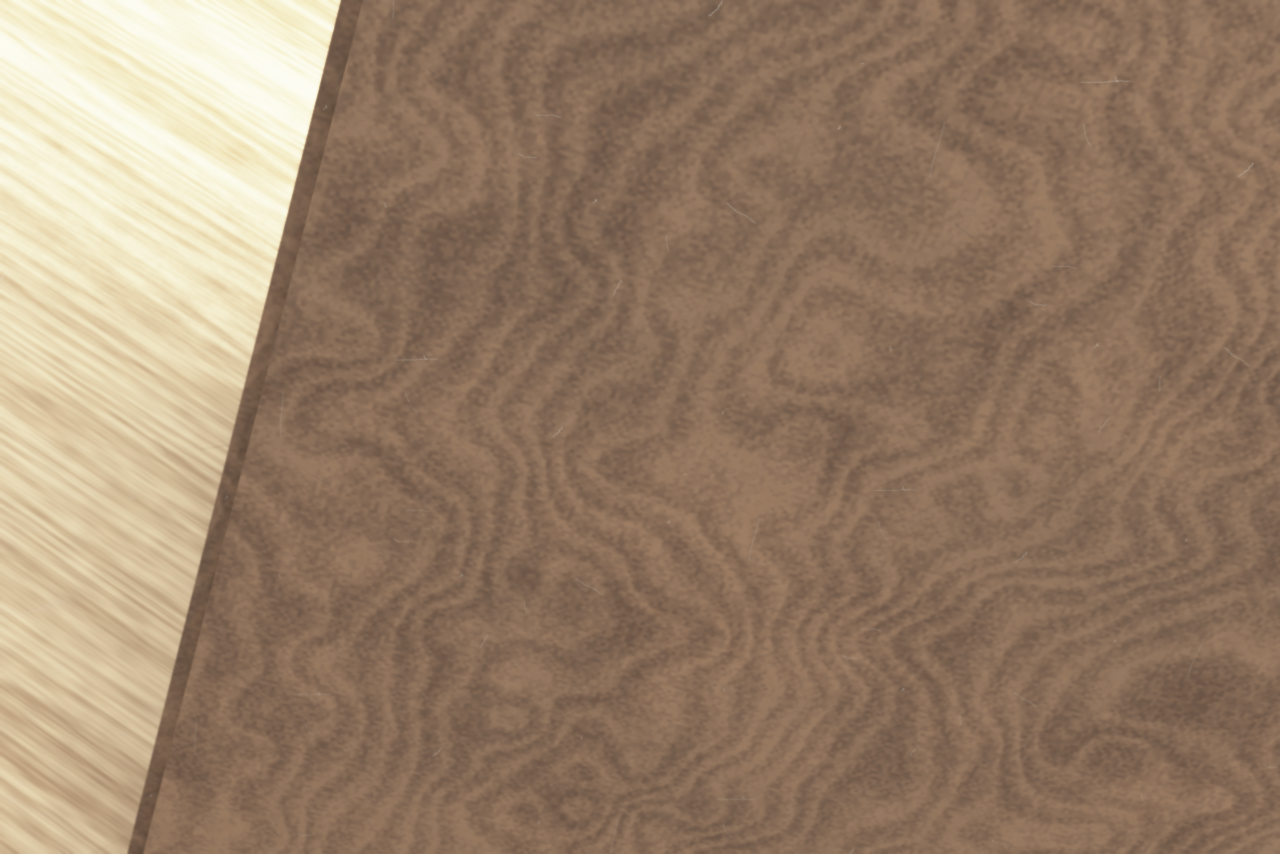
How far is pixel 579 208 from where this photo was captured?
1.207 ft

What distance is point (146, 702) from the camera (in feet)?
2.321

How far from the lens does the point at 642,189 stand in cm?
36.5

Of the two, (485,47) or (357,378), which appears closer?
(485,47)

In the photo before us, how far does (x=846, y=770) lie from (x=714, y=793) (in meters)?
0.028

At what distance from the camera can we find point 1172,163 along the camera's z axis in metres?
0.357

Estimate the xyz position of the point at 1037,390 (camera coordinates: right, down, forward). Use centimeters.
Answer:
(7.0, -0.6, 38.7)

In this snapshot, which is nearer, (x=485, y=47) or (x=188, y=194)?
(x=485, y=47)

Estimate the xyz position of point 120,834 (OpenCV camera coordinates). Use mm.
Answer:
(-157, 124, 667)

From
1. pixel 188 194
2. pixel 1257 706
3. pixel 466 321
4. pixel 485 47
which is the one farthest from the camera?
pixel 188 194

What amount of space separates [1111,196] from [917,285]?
0.036m

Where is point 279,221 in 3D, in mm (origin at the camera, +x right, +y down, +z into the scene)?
(-151, -86, 918)

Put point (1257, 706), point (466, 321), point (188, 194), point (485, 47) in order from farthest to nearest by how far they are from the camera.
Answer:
point (188, 194) > point (1257, 706) > point (466, 321) > point (485, 47)

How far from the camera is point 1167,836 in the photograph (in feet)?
1.509

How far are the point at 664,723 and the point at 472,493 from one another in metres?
0.070

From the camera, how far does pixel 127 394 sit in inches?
31.97

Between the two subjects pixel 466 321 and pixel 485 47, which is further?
pixel 466 321

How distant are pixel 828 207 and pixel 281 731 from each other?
0.169 metres

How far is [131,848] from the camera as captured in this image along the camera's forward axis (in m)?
0.487

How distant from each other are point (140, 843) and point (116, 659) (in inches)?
9.44

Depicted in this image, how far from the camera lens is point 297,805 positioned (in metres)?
0.468

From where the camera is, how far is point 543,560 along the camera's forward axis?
16.50 inches

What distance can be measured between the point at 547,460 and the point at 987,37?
0.376ft
